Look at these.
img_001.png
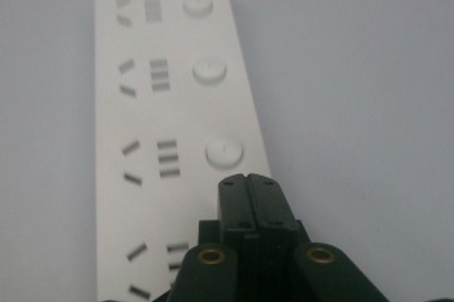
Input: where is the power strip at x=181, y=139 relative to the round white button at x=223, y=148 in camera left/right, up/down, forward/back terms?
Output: 1.7 cm left, 0.4 cm up and 0.3 cm forward
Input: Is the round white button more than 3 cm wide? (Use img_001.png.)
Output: no
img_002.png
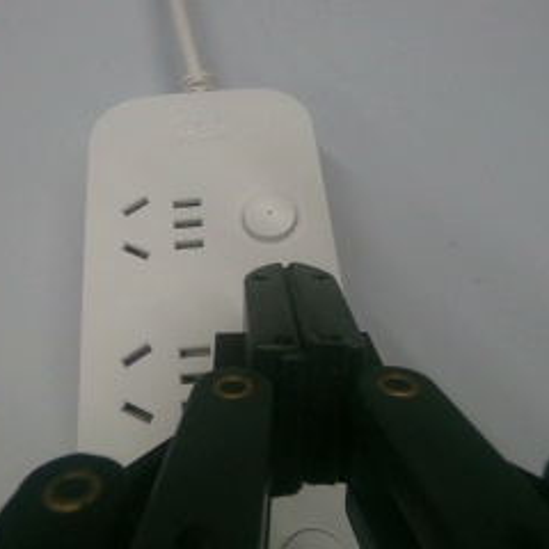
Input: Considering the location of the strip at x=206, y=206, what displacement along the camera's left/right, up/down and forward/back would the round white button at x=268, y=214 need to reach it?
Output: 1.7 cm left, 0.2 cm up and 0.2 cm forward
